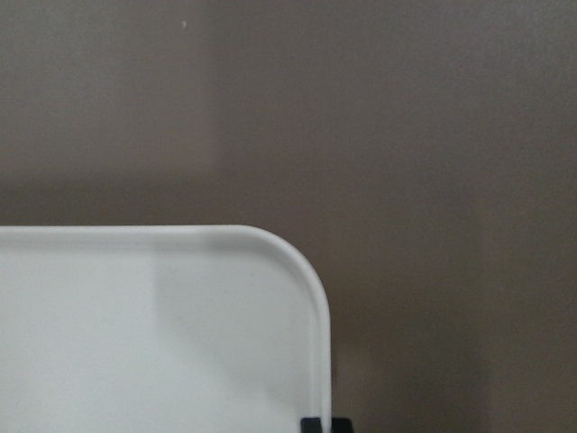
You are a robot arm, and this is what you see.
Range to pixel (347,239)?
18.8 centimeters
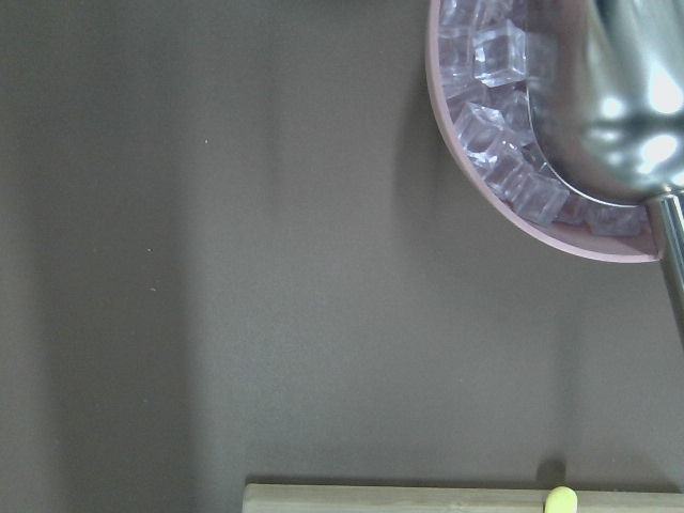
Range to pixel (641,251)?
23.8 centimeters
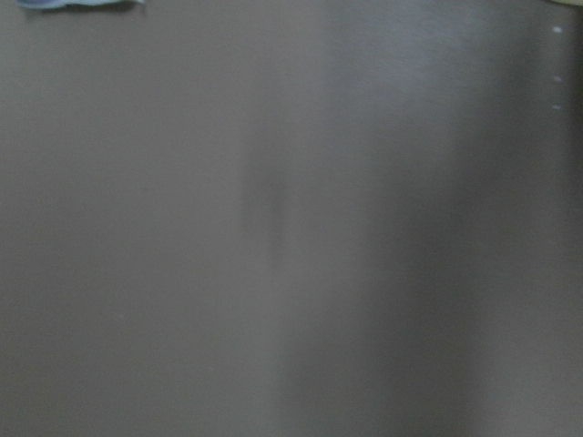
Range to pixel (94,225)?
31.8 centimeters
